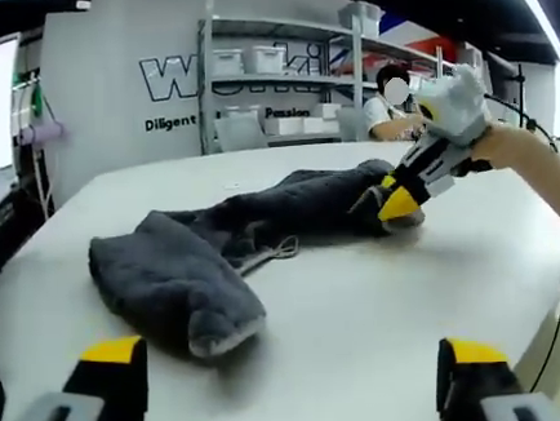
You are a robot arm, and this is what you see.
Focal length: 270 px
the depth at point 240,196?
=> 0.348 m
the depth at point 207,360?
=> 0.177 m
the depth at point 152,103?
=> 2.274 m
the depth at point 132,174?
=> 0.903 m
